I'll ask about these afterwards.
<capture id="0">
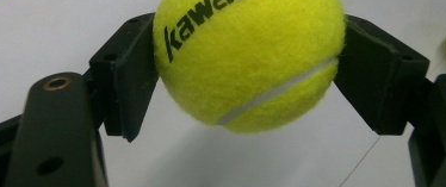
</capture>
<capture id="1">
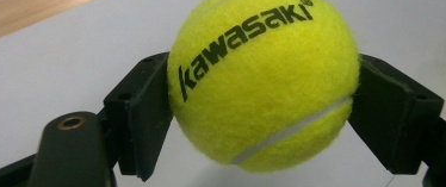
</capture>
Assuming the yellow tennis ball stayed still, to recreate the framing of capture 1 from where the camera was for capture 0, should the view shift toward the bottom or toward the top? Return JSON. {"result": "toward the top"}
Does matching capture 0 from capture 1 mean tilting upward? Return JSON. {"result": "no"}
